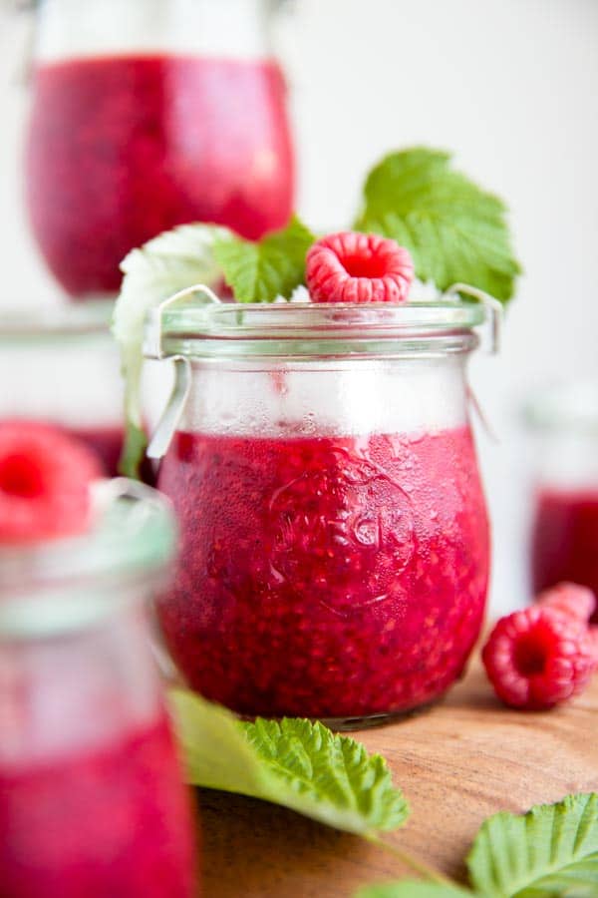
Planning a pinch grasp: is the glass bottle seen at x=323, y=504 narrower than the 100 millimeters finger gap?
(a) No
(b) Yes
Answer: b
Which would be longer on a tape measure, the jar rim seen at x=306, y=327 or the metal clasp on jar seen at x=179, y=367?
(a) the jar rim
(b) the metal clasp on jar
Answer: a
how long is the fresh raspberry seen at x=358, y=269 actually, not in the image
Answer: 21 millimeters
